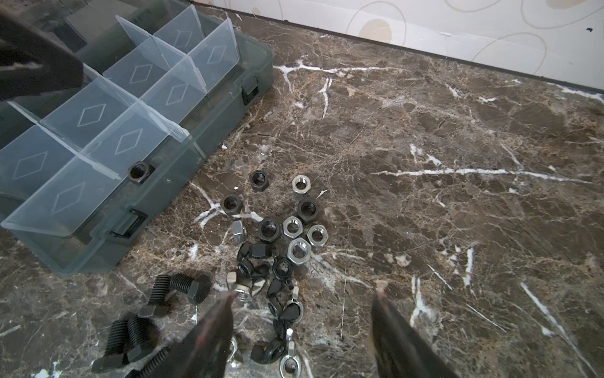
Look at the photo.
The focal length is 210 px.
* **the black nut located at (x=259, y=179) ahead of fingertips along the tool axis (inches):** 6.7
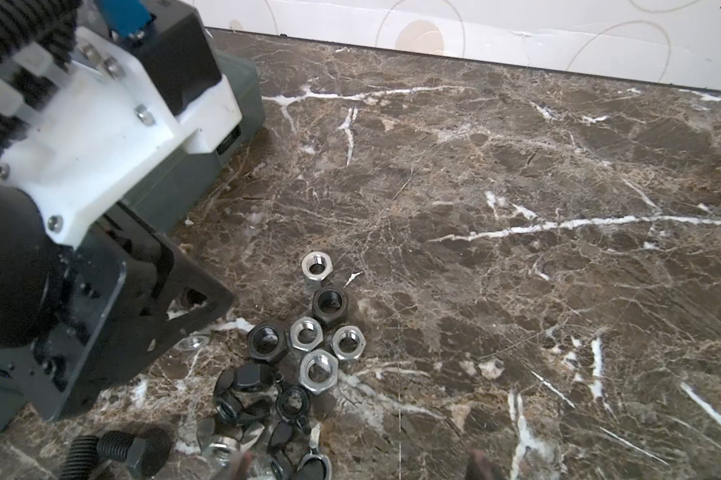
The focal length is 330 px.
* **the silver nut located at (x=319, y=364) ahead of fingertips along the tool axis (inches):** 4.3
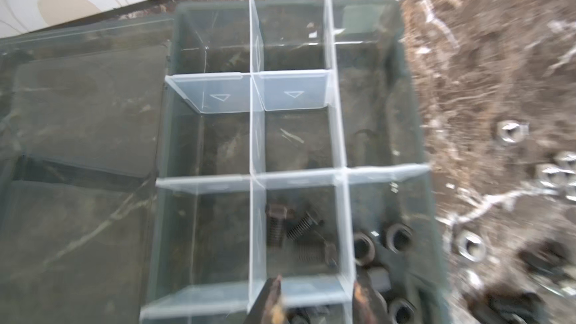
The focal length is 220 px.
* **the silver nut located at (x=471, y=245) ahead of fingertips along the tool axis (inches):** 3.2
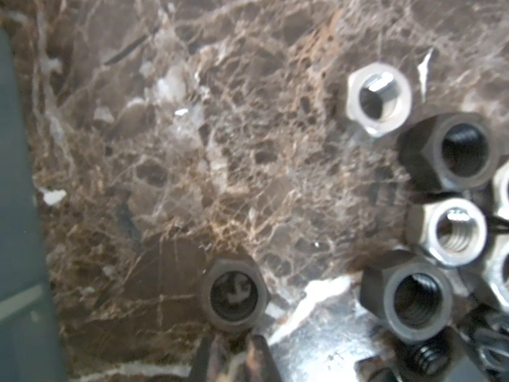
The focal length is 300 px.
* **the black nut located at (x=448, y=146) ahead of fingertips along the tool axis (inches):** 1.4
